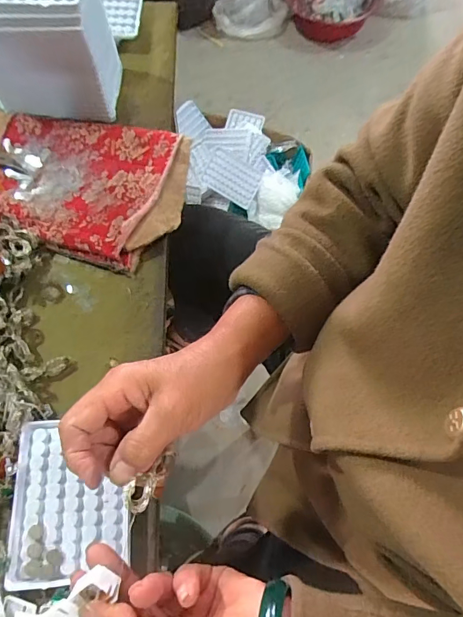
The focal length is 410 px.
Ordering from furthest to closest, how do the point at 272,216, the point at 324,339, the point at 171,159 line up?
the point at 272,216 → the point at 171,159 → the point at 324,339

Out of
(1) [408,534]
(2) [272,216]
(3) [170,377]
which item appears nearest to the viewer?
(1) [408,534]

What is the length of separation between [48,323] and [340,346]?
11.22 inches

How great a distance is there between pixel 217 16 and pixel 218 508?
1638mm

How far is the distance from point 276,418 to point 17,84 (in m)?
0.456

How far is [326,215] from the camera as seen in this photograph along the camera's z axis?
32.0 centimetres

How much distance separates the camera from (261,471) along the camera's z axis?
100.7cm

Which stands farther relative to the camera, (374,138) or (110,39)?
(110,39)

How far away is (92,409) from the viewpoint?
24.8cm

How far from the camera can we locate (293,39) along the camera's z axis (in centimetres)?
164.5

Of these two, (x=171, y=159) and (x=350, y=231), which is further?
(x=171, y=159)

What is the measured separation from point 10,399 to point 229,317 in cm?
21.5

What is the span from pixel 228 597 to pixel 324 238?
0.252 meters

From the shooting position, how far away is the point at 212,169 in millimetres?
978

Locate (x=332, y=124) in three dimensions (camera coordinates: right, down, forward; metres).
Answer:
(0.348, -0.620, 1.487)

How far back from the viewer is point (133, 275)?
0.423m

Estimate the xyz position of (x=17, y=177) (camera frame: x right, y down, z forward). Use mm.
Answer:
(-225, -134, 451)

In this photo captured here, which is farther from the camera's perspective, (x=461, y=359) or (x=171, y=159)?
(x=171, y=159)

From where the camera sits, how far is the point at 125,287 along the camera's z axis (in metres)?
0.420

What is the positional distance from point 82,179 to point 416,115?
0.336m

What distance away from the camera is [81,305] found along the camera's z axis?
41.2 centimetres

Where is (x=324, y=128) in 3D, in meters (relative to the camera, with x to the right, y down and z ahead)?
(0.320, -0.605, 1.485)

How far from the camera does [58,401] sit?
0.371 metres
